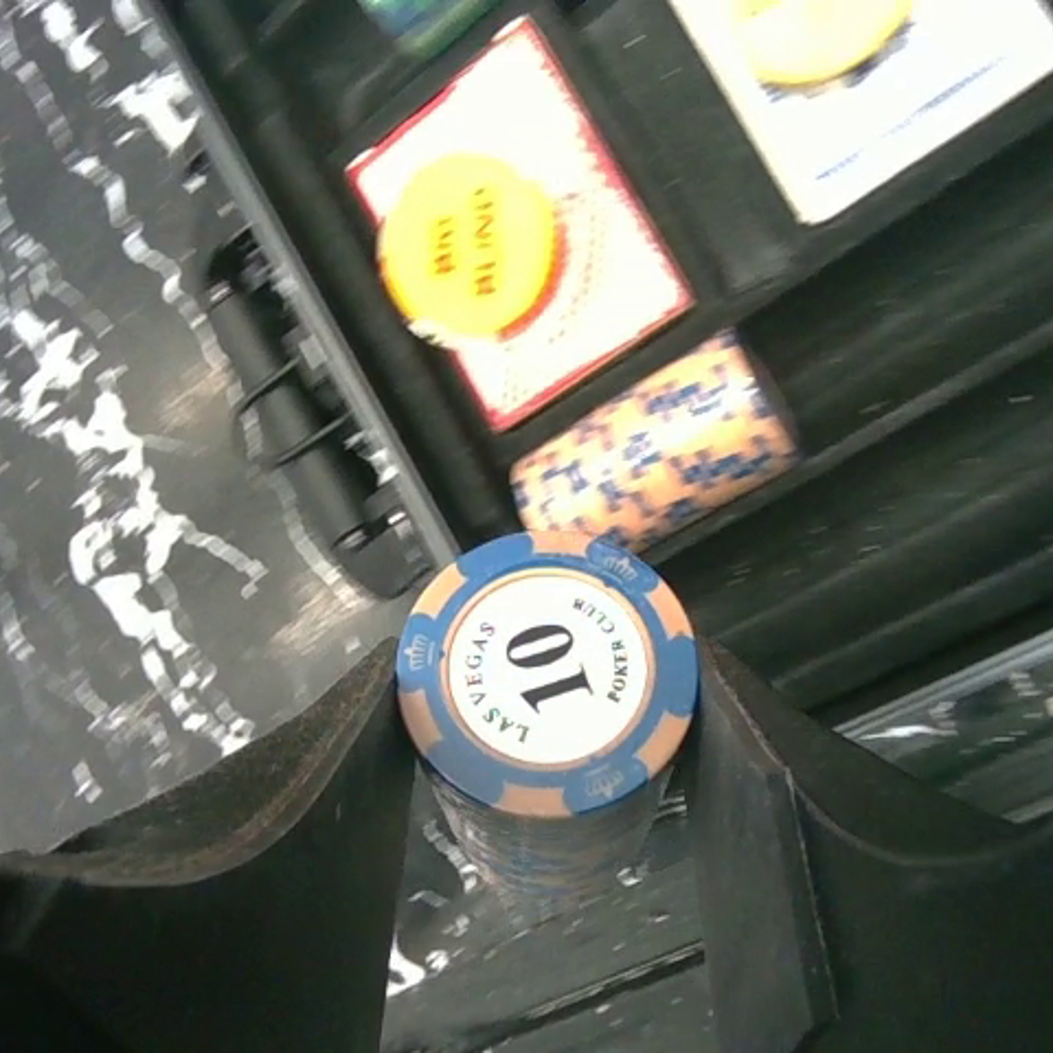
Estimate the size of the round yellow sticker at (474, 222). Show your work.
True span ≈ 4.7 cm
Endpoints: (442, 330), (494, 158)
Span in pixels = √((494 - 442)² + (330 - 158)²) = 180 px
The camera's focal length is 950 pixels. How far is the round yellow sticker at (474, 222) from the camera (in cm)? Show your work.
Depth = focal length × true span / span in pixels = 950 × 4.7 / 180 = 24.8 cm
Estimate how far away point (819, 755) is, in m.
0.094
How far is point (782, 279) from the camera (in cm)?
24.3
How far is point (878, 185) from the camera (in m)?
0.231
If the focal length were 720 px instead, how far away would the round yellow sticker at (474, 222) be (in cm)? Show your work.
Depth = focal length × true span / span in pixels = 720 × 4.7 / 180 = 18.8 cm
